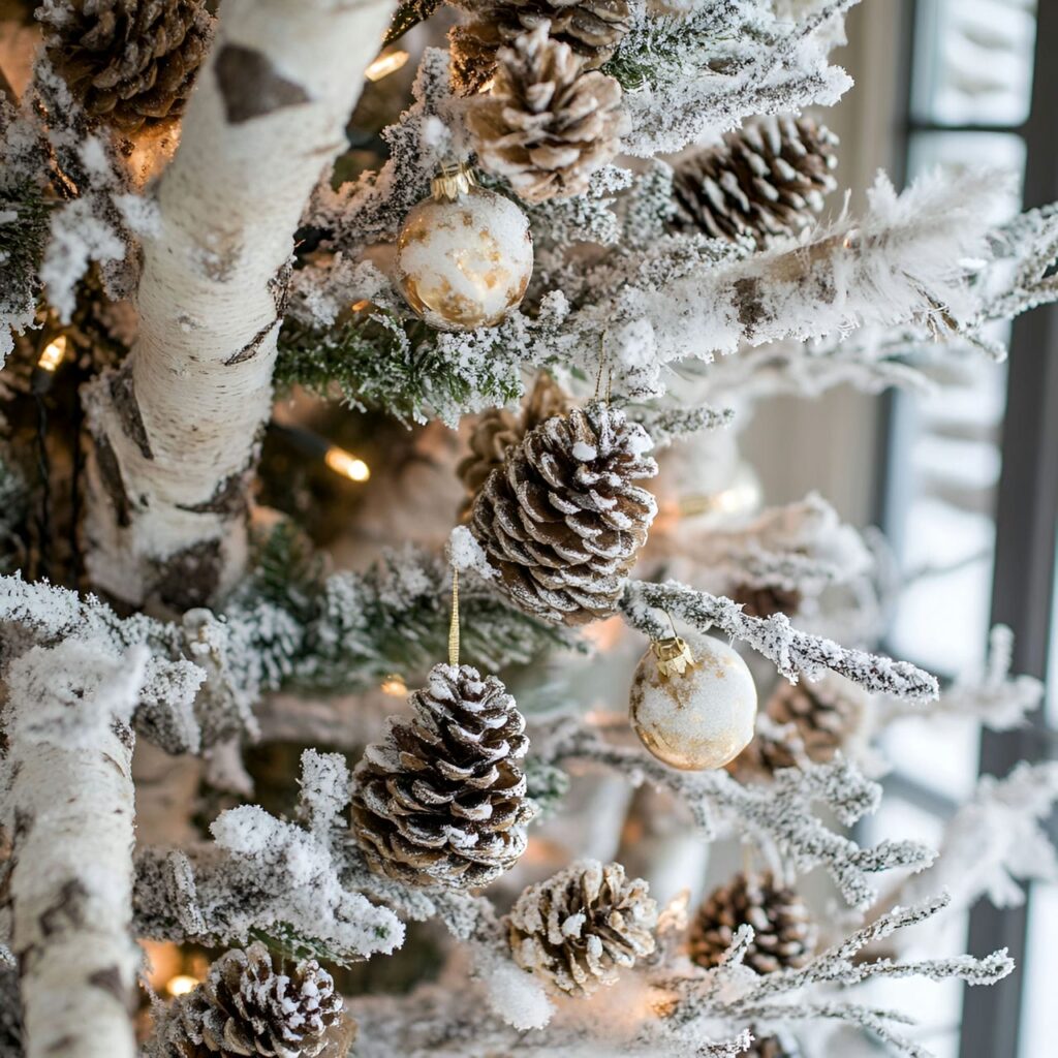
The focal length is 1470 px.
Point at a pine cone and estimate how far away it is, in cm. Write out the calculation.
Pixel: (445, 785)
Endpoints: (417, 884), (475, 668)
Size in pixels = √((475 − 417)² + (884 − 668)²) = 224 px
Actual size ≈ 8.3 cm
Distance = focal length × actual size / size in pixels = 1470 × 8.3 / 224 = 54.5 cm
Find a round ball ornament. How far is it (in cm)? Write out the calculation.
Pixel: (463, 255)
Endpoints: (460, 329), (465, 166)
Size in pixels = √((465 − 460)² + (329 − 166)²) = 163 px
Actual size ≈ 5.8 cm
Distance = focal length × actual size / size in pixels = 1470 × 5.8 / 163 = 52.3 cm
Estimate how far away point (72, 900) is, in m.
0.46
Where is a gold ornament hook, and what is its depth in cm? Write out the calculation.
Pixel: (454, 621)
Endpoints: (453, 667), (455, 566)
Size in pixels = √((455 − 453)² + (667 − 566)²) = 101 px
Actual size ≈ 3.9 cm
Distance = focal length × actual size / size in pixels = 1470 × 3.9 / 101 = 56.8 cm
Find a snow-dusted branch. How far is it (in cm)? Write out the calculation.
Pixel: (758, 806)
Endpoints: (536, 737), (930, 861)
Size in pixels = √((930 − 536)² + (861 − 737)²) = 413 px
Actual size ≈ 17.6 cm
Distance = focal length × actual size / size in pixels = 1470 × 17.6 / 413 = 62.6 cm
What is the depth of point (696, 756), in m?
0.56
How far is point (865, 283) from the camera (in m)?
0.49
